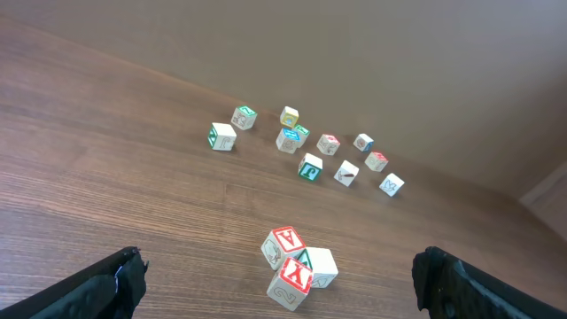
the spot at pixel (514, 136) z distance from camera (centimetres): 74
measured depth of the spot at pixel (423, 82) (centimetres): 62
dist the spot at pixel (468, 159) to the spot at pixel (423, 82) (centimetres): 29
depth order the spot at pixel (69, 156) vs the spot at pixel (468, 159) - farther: spot at pixel (468, 159)
